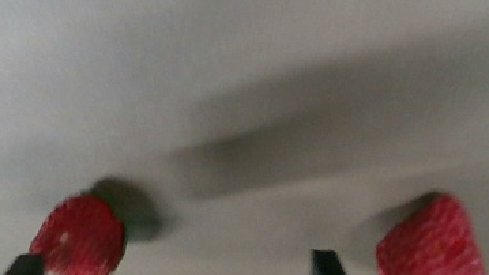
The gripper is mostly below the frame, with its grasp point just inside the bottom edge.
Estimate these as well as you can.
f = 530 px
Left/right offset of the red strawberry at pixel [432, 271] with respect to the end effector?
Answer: 7.6 cm right
